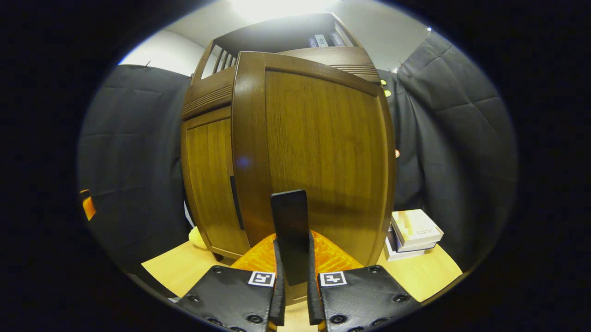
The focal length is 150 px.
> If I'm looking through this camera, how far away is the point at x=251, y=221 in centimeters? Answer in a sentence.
The camera sees the point at x=251, y=221 at a depth of 14.4 cm.
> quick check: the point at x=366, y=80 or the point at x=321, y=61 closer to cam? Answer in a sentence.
In this photo, of the point at x=366, y=80 and the point at x=321, y=61, the one closer to the camera is the point at x=366, y=80.
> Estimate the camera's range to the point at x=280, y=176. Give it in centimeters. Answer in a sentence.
The z-distance from the camera to the point at x=280, y=176 is 15.5 cm.
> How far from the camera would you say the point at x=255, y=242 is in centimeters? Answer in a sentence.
The camera is separated from the point at x=255, y=242 by 14.6 cm.
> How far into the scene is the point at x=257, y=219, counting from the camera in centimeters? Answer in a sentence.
Relative to the camera, the point at x=257, y=219 sits at a depth of 14.6 cm.
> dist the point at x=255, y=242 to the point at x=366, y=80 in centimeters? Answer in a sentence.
The Euclidean distance from the point at x=255, y=242 to the point at x=366, y=80 measures 33.6 cm.
